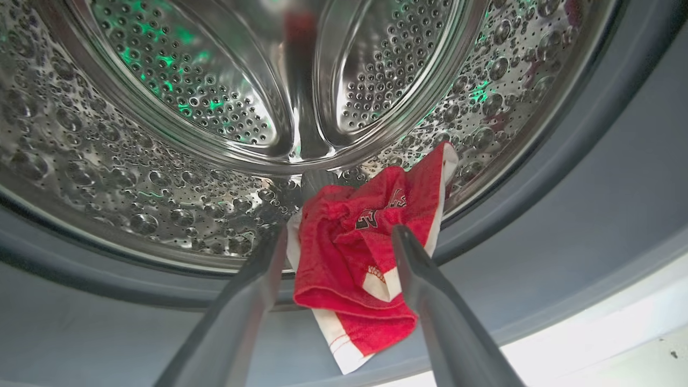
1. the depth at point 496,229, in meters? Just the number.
0.162
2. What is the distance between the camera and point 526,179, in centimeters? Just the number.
16.0
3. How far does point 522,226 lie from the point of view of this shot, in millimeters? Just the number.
152
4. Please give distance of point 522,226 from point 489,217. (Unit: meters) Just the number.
0.020
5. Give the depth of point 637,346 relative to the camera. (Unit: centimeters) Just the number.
13.0
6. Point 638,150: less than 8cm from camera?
No
